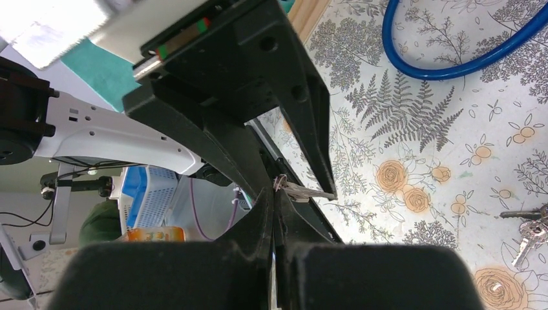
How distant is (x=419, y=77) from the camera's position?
0.323 m

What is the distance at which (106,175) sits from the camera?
1324 mm

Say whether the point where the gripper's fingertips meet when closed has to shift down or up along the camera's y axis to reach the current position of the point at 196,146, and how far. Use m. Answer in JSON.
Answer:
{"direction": "up", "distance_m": 0.025}

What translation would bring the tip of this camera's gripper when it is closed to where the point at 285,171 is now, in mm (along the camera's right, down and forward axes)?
(17, 5, 345)

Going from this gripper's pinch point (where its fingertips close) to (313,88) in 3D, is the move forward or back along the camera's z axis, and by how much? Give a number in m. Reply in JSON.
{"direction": "forward", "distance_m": 0.025}

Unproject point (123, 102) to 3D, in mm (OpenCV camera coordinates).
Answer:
(-75, -28, 137)

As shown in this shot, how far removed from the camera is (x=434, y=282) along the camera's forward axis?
0.031 metres

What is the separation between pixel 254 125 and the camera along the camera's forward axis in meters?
0.583

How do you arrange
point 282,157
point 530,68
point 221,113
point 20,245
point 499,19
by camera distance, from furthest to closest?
point 20,245, point 282,157, point 499,19, point 530,68, point 221,113

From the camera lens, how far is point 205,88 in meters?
0.157

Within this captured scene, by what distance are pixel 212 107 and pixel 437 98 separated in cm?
26.0

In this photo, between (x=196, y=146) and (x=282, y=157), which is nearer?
(x=196, y=146)

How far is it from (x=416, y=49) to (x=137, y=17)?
32.6cm

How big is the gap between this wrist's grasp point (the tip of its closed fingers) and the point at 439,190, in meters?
0.232

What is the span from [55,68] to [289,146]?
19.37 inches

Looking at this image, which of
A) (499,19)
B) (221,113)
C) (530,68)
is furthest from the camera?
(499,19)

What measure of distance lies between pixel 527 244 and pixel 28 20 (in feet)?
1.143

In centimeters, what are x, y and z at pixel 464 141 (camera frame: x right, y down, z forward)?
(19.4, -1.7, 28.5)

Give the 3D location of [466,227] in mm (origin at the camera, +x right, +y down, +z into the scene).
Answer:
(189, 69, 275)

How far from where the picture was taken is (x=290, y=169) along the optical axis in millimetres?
488

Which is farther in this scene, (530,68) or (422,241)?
(422,241)

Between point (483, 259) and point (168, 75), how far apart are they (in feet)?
1.021

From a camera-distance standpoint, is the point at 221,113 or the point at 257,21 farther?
the point at 221,113

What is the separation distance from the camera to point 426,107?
319 mm

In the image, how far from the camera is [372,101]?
37.5 centimetres

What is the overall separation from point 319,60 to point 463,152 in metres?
0.265

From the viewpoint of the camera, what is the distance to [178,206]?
2.845 ft
